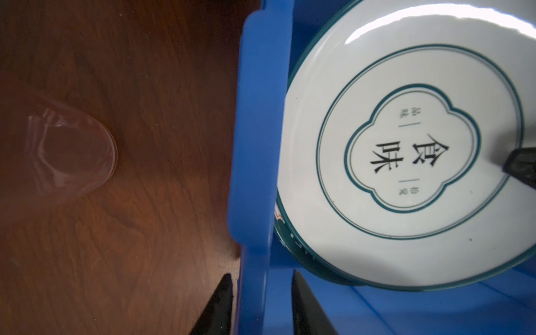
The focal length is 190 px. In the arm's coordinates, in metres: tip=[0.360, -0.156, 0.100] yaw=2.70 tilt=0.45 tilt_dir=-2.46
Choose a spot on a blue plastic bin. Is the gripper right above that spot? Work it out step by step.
Blue plastic bin: at (373, 308)
Spot straight below the gripper: (261, 283)
Gap right in the image ≈ 0.092 m
Gap up in the image ≈ -0.048 m
Image right, in the arm's axes = (cos(yaw), sin(yaw)) = (cos(2.70), sin(2.70)) = (-0.904, 0.427)
Image up, in the arm's axes = (-sin(yaw), cos(yaw)) = (-0.427, -0.904)
Move = gap right × image right + gap up × image up = 0.092 × (-0.904, 0.427) + (-0.048) × (-0.427, -0.904) = (-0.063, 0.083) m
Goal = tip + move = (0.360, -0.156) + (-0.063, 0.083) = (0.297, -0.073) m
Distance to move = √((-0.063)² + 0.083²) = 0.104 m
Lined up (within 0.02 m)? 0.104 ≥ 0.02, so no
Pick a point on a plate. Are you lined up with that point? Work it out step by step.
Plate: at (402, 211)
Spot straight below the gripper: (261, 283)
Gap right in the image ≈ 0.123 m
Gap up in the image ≈ 0.018 m
Image right, in the arm's axes = (cos(yaw), sin(yaw)) = (cos(2.70), sin(2.70)) = (-0.904, 0.427)
Image up, in the arm's axes = (-sin(yaw), cos(yaw)) = (-0.427, -0.904)
Move = gap right × image right + gap up × image up = 0.123 × (-0.904, 0.427) + 0.018 × (-0.427, -0.904) = (-0.119, 0.036) m
Goal = tip + move = (0.360, -0.156) + (-0.119, 0.036) = (0.241, -0.120) m
Distance to move = √((-0.119)² + 0.036²) = 0.124 m
Lined up (within 0.02 m)? 0.124 ≥ 0.02, so no
